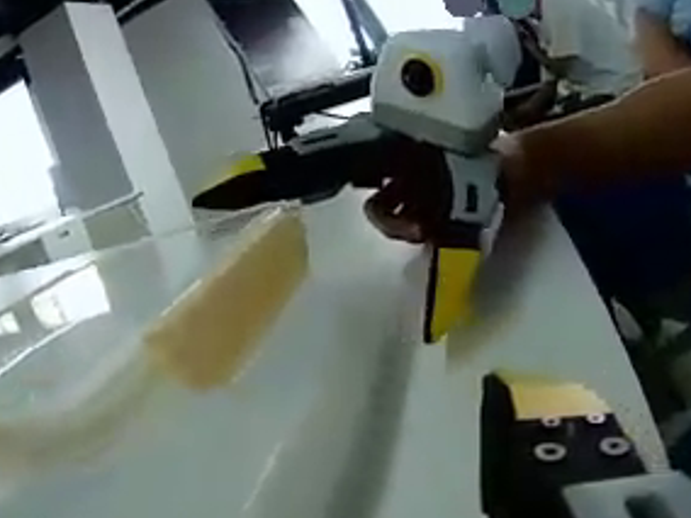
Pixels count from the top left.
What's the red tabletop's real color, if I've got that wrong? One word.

White

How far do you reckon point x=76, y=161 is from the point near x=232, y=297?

4.567 metres.

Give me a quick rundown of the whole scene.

A hand reaches in from the right holding a white and black gripper device with yellow-tipped fingers over a glossy white table. A tan block lies on the table near it, and part of another black and yellow finger shows at the lower right. The background is a bright room with windows, and other people are partly visible at the upper right.

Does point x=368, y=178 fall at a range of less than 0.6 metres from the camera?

Yes.

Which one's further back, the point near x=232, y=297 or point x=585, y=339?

Point x=585, y=339.

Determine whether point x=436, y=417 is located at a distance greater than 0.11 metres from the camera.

Yes.

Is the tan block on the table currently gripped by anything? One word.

No

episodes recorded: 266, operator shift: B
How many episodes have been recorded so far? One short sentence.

266 episodes have been recorded.

